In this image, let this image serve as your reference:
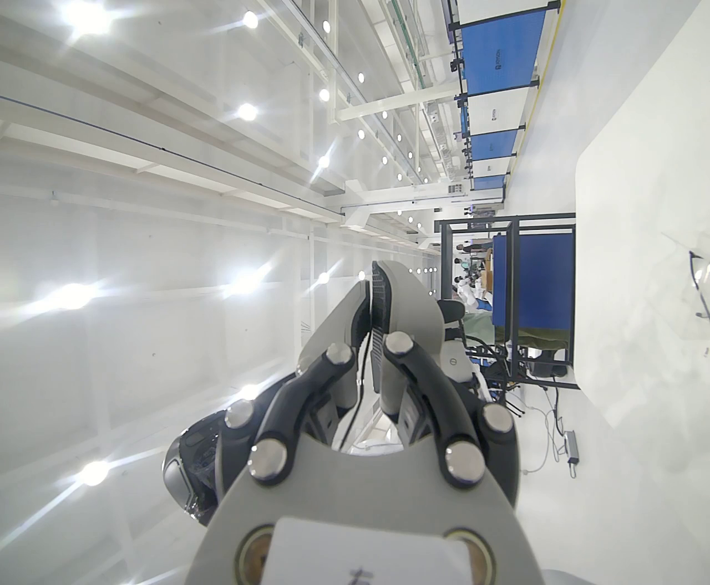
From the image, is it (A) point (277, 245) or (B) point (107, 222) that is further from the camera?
(A) point (277, 245)

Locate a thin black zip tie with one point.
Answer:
(361,392)

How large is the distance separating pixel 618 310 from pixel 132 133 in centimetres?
377.2

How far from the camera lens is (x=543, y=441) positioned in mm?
2777

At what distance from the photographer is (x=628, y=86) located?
1.49 meters

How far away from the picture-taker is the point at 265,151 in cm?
382.7

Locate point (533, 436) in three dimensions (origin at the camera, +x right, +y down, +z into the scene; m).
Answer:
(2.072, 1.962, 3.111)

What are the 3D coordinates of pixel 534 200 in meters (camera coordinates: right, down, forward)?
(2.393, -1.068, 3.666)

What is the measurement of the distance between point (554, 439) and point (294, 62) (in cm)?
593.3

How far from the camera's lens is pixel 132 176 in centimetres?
253.4

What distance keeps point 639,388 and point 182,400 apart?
3930 millimetres

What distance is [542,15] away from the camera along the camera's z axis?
257.8 cm

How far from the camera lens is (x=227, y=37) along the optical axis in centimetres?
301.4

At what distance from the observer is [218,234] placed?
335.4 centimetres

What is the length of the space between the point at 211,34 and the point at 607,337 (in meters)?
4.42

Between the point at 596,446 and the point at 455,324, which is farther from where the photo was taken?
the point at 596,446

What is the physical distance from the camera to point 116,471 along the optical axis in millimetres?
2379

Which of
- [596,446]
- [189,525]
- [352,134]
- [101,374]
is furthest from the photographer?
[352,134]
